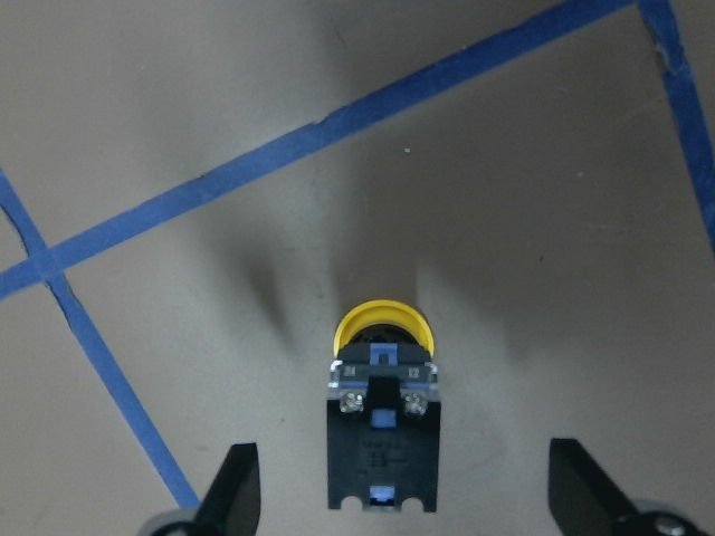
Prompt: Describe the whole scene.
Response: A black part with a round yellow rim, two metal screws and some blue pieces sits on a plain greyish-brown surface. Strips of blue tape run across the surface and cross on the left. The two dark fingers of a gripper show at the bottom of the view, one on each side of the part.

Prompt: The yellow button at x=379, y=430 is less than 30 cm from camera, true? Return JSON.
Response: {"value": true}

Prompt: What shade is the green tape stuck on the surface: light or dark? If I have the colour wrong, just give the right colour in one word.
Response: Blue

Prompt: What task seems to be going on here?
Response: The gripper seems to be lining up to pick up the part between its fingers.

